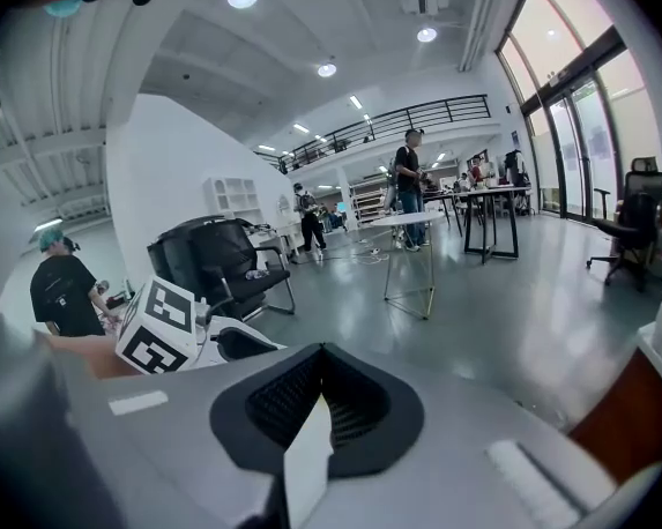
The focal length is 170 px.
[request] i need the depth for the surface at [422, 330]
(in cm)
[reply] approximately 102.3 centimetres
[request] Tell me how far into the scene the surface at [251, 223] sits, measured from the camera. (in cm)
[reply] approximately 319.5 centimetres
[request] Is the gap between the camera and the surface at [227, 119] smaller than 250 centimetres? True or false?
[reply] false
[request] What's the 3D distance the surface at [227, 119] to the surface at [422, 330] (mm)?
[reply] approximately 8724 millimetres
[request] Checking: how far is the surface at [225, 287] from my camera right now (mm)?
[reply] approximately 1025 millimetres
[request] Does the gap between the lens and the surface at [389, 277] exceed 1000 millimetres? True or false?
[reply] true
